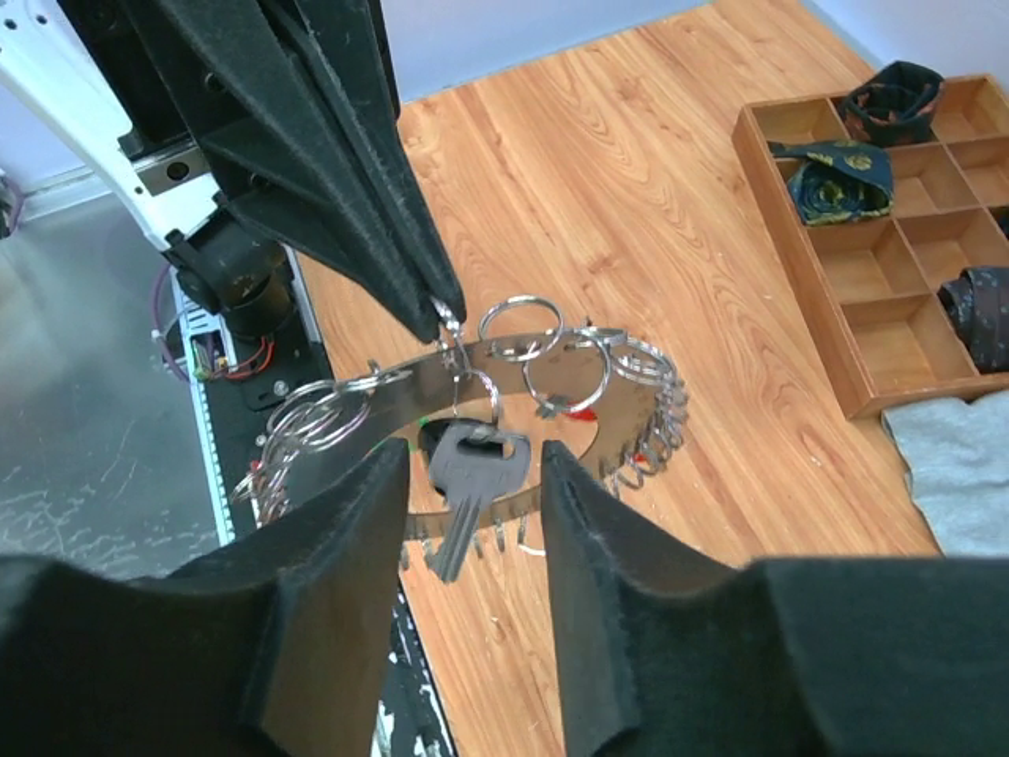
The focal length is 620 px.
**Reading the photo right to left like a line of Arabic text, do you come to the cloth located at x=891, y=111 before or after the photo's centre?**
before

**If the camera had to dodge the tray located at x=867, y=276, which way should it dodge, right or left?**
left

